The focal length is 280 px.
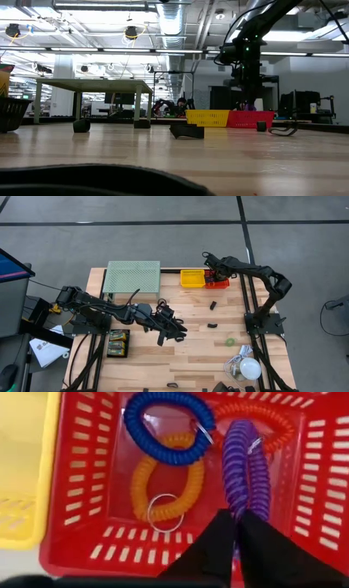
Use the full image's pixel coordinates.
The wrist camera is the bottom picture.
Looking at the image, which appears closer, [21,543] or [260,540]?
[260,540]

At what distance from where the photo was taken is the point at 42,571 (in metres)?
0.189

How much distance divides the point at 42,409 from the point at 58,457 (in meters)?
0.064

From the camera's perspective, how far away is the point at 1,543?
0.414ft

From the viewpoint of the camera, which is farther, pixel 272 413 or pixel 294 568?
pixel 272 413

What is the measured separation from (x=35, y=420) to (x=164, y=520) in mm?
97

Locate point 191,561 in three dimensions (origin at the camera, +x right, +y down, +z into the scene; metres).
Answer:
(0.004, 0.017, 0.066)

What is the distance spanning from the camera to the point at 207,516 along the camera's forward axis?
18.2 cm

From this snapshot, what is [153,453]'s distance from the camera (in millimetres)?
165

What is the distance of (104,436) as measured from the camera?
164 mm

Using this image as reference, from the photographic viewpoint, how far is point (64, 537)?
0.462ft

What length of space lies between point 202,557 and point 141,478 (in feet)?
0.370

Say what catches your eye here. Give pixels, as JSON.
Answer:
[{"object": "purple ring", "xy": [246, 477]}]

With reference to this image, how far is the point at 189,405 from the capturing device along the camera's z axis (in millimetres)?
163

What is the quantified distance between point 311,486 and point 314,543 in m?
0.033

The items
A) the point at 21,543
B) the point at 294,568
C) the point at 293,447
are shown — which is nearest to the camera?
the point at 294,568

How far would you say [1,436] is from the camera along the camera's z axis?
0.175 meters

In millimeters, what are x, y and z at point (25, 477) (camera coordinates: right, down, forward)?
(-88, -8, 177)
